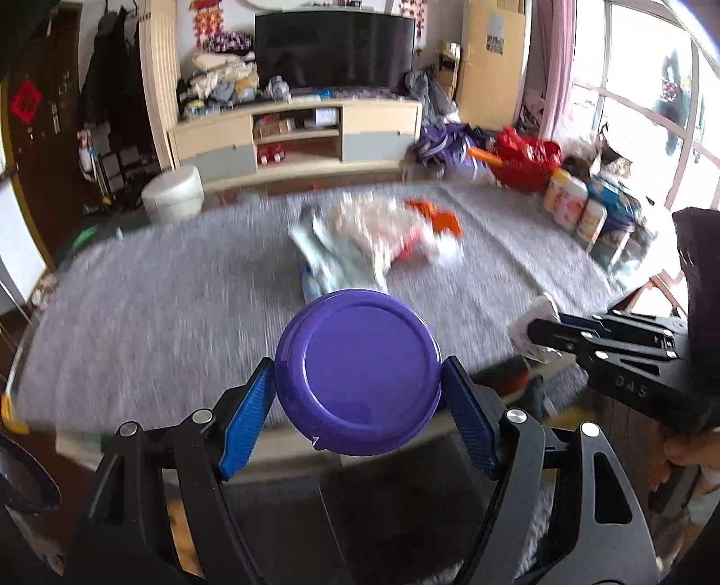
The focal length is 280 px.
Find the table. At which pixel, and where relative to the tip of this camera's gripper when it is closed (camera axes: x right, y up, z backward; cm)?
(158, 315), offset (-24.5, 0.3, -13.9)

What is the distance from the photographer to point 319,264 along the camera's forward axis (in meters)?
0.297

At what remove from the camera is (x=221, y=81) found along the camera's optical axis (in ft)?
3.782

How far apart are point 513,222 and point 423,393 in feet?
1.536

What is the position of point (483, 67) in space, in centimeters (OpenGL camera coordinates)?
(84.8, 152.9, -130.5)

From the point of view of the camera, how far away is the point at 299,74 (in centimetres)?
136.7

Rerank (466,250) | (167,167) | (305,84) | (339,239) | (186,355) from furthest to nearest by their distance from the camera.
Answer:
1. (305,84)
2. (167,167)
3. (466,250)
4. (339,239)
5. (186,355)

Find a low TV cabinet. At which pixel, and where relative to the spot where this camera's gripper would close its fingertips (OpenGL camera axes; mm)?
[297, 135], offset (-365, 924, -1266)

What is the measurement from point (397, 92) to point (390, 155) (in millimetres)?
540

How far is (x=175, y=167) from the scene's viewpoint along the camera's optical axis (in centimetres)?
120.6

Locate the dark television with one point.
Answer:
(335, 47)

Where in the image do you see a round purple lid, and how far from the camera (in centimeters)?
(358, 369), 10.5 centimeters

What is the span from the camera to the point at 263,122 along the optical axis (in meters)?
1.296

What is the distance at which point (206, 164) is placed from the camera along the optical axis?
4.183 feet

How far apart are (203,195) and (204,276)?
47.33 inches

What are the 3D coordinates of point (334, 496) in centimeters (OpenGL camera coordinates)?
(-3.4, -26.0, -27.7)

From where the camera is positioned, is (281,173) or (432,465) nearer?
(432,465)

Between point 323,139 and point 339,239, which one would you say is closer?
point 339,239

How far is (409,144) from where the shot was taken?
1.533m

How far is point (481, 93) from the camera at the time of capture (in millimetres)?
1439

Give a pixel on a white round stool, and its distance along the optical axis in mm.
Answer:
(173, 194), 962 mm

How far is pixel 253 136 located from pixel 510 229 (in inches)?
56.77
